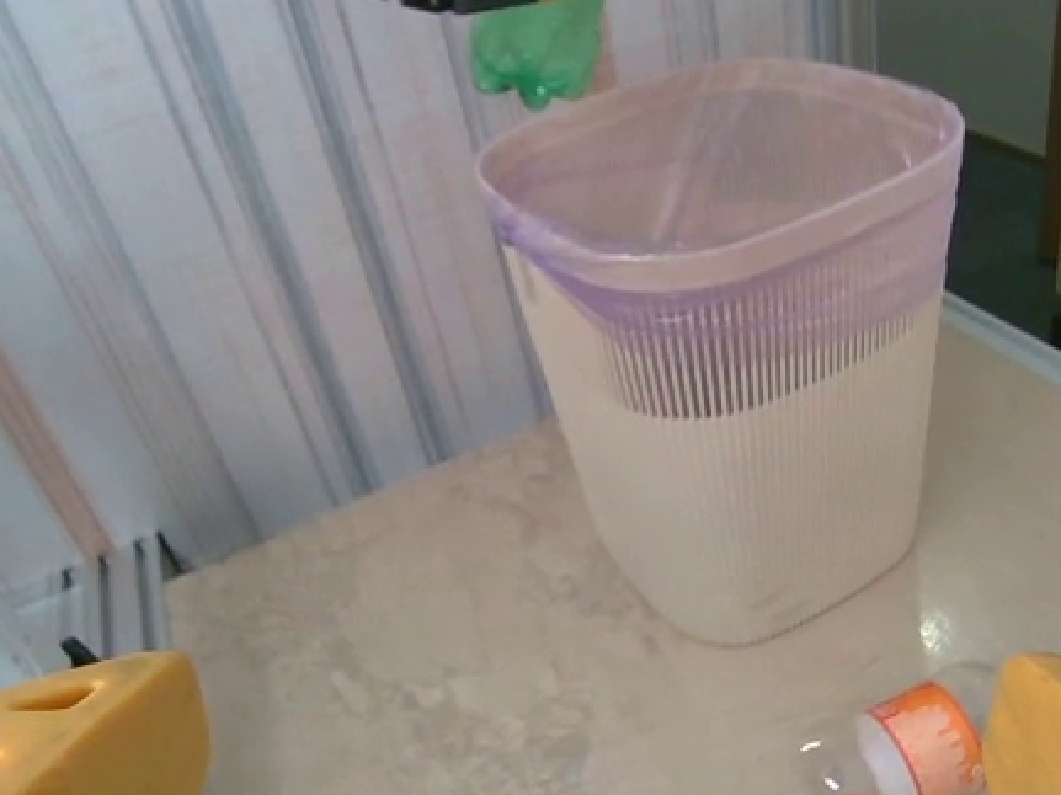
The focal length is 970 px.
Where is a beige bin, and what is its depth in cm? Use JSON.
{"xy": [769, 429], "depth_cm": 52.3}
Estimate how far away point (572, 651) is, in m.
0.650
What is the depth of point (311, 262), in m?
0.791
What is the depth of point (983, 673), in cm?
57.8
